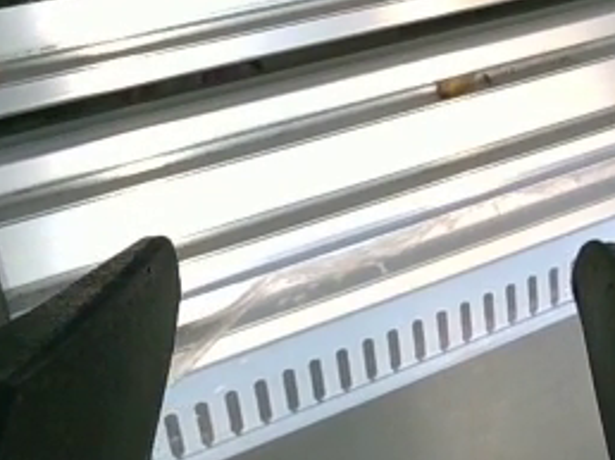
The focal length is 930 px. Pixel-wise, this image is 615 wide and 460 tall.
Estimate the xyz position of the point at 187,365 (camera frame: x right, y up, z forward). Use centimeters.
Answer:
(-4.0, -4.5, 32.2)

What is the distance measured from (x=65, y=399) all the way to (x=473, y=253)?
10.67 inches

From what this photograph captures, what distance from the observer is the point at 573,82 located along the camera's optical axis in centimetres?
35.1

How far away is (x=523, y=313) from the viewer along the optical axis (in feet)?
1.246

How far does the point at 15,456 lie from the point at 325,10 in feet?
0.760

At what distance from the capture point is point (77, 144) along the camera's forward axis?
0.282 meters

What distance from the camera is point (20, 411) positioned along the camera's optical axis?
0.296ft

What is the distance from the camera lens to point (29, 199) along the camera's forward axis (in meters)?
0.285

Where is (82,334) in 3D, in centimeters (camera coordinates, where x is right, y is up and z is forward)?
(-2.5, -1.1, 10.8)

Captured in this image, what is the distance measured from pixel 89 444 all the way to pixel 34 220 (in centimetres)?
18.4

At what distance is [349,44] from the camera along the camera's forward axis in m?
0.313

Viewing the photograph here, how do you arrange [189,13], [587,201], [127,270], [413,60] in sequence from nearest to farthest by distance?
[127,270]
[189,13]
[413,60]
[587,201]

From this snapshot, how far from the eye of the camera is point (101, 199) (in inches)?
11.50

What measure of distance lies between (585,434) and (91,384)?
353 millimetres

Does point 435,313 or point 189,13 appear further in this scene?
point 435,313

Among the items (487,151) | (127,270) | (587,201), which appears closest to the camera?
(127,270)

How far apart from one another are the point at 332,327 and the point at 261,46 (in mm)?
107

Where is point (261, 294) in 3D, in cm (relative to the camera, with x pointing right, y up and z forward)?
(-1.5, -2.1, 32.5)

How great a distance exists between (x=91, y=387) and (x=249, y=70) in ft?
0.659

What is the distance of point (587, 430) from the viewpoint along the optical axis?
42.1 centimetres

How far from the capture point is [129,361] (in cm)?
12.8

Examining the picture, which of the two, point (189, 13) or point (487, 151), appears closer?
point (189, 13)

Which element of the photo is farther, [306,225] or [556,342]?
[556,342]
